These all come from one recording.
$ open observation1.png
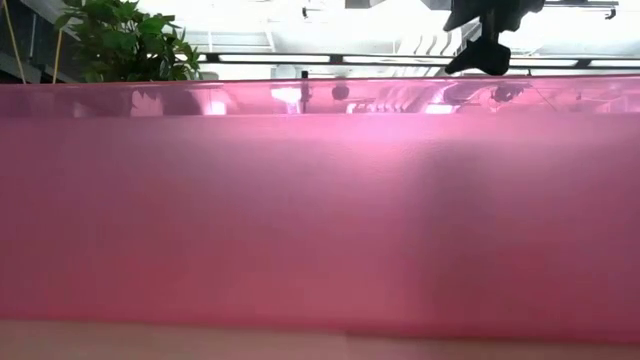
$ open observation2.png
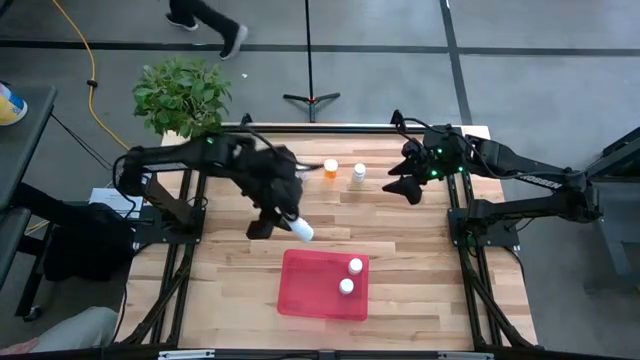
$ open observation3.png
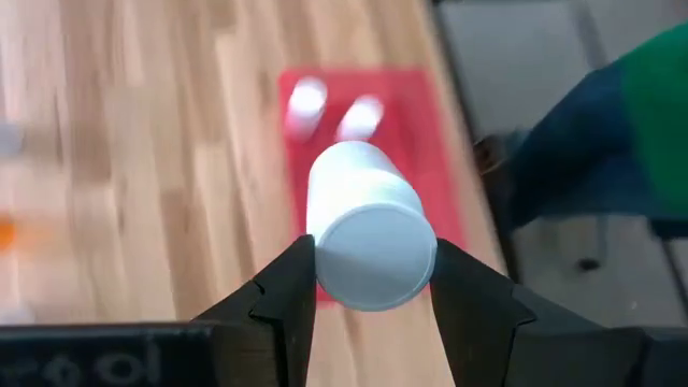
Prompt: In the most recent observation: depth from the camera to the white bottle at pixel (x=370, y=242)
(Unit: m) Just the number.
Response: 0.094

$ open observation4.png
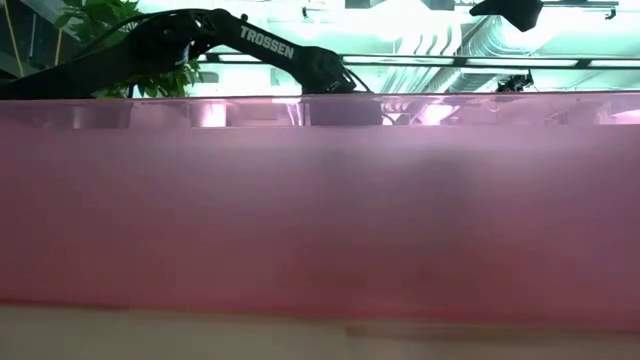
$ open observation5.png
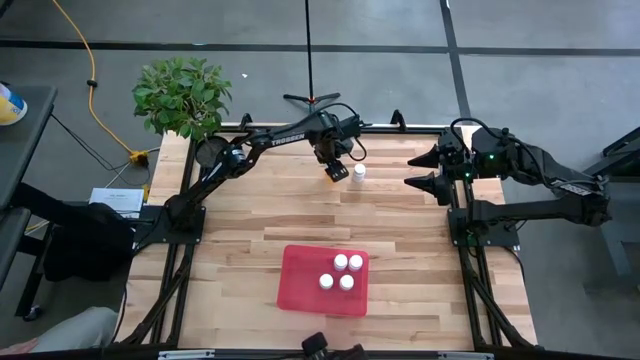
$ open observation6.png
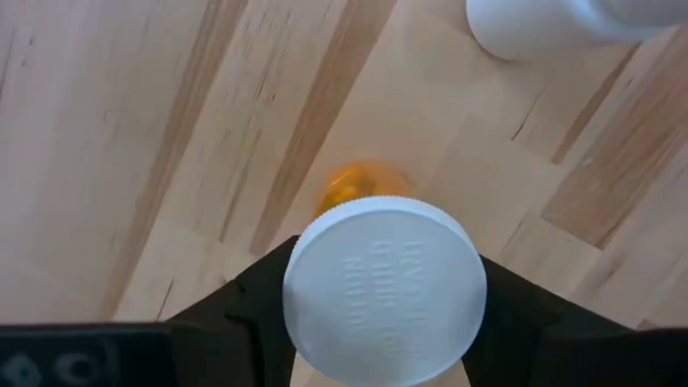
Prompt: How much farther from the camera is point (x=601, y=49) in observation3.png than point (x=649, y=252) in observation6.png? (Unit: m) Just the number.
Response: 1.624

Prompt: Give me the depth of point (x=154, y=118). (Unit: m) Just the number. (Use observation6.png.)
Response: 0.120

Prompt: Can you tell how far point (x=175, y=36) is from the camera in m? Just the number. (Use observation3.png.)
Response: 0.430

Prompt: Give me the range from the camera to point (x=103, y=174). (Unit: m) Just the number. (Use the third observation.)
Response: 0.377

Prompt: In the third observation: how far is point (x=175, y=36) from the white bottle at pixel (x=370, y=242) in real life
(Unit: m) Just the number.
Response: 0.454

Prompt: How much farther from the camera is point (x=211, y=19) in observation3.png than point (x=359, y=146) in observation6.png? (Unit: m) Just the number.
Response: 0.316

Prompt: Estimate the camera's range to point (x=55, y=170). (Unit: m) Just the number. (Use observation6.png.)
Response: 0.121

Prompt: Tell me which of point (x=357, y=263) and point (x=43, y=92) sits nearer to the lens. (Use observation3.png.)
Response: point (x=357, y=263)

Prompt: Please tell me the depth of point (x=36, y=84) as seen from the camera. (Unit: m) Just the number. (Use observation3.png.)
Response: 0.379

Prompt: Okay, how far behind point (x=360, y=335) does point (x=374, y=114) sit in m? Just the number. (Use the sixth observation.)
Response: 0.053

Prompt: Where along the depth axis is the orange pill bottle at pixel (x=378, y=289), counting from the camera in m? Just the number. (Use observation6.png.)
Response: 0.072

